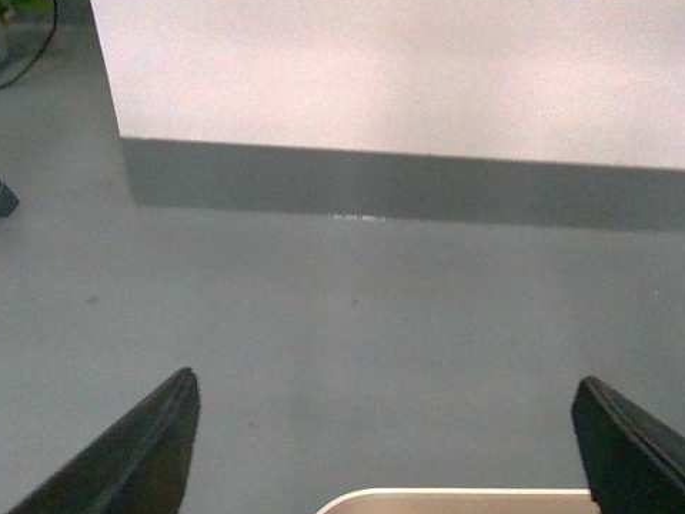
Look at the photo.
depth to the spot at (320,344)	711 millimeters
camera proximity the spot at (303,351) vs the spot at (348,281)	the spot at (303,351)
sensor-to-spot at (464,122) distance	801 millimeters
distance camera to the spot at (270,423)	612 millimeters
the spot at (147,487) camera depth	76 millimeters
